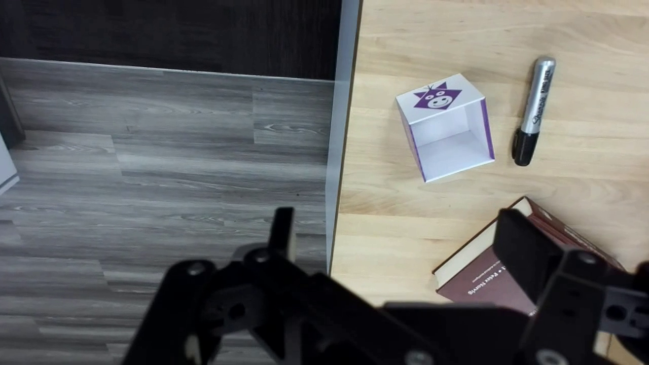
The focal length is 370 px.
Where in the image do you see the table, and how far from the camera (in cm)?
(375, 248), 60.0 cm

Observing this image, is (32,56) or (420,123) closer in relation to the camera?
(420,123)

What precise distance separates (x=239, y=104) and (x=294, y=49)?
0.970 feet

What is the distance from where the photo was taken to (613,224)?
22.68 inches

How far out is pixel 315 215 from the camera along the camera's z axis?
170.5cm

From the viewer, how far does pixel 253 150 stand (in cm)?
151.1

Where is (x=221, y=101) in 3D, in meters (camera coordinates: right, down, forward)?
(-0.388, -0.308, 1.390)

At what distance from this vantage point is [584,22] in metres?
0.42

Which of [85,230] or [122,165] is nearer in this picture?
[122,165]

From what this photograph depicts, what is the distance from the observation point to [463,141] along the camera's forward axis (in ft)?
1.54

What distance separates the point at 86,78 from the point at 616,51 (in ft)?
4.96

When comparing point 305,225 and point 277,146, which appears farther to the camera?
point 305,225

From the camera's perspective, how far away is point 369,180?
528mm

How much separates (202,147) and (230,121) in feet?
0.57

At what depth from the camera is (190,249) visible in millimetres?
1814

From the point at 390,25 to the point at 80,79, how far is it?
1.34 m

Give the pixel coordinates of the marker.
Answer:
(534, 111)

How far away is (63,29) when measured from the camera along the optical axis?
4.059 feet

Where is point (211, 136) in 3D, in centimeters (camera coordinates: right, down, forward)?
(-45.3, -18.8, 147.3)
